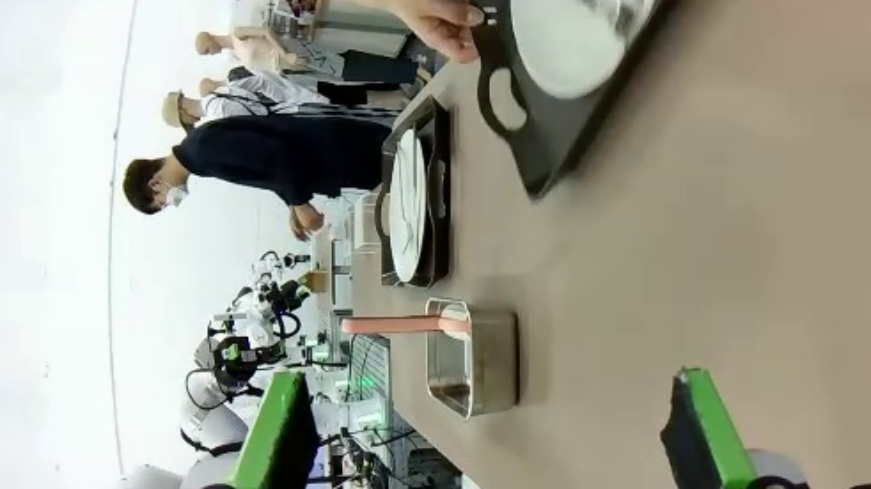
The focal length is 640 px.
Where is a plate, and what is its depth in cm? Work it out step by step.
Position in the image: (408, 250)
Opposite edges: (407, 130), (407, 280)
Apparent size = 280 - 130 = 150 px
Real size ~ 25.6 cm
Depth = focal length * real size / apparent size = 640 * 25.6 / 150 = 109.2 cm
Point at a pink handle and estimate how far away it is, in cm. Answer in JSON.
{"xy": [414, 321], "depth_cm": 71.0}
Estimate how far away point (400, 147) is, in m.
1.146
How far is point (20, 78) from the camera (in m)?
3.817
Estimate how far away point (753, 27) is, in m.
0.356
